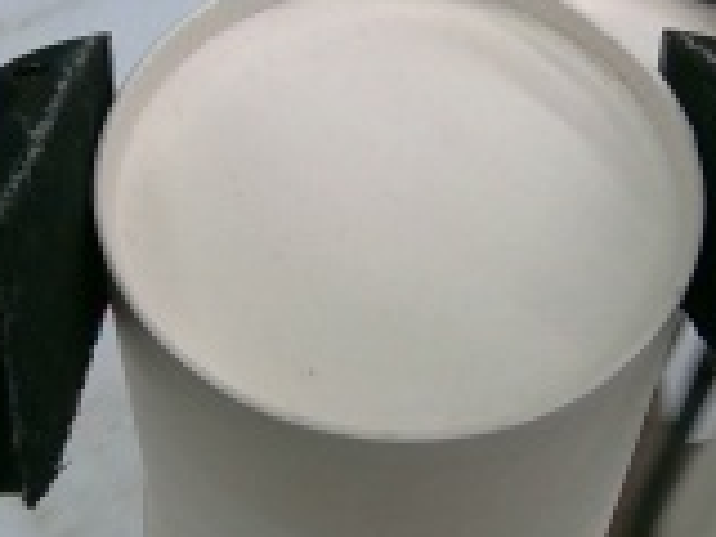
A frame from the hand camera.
- How far does the paper cup at (378, 364) lie from the point of view of this shot? Measure in centimeters. Reply in plain English.
- The distance from the camera to the paper cup at (378, 364) is 8.2 cm.
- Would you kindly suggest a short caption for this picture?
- White cylinder between dark gripper fingers
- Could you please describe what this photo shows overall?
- A pale, off-white cylindrical object with a round, rimmed end fills most of the view, seen close up from above. Dark gripper fingers sit on its left and right sides, and the background is light and blurry.
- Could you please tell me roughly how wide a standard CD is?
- About 12 centimetres
- i need the depth for the spot at pixel (619, 190)
Measure in centimeters. Reply in plain English.
- The spot at pixel (619, 190) is at a depth of 9.2 cm.
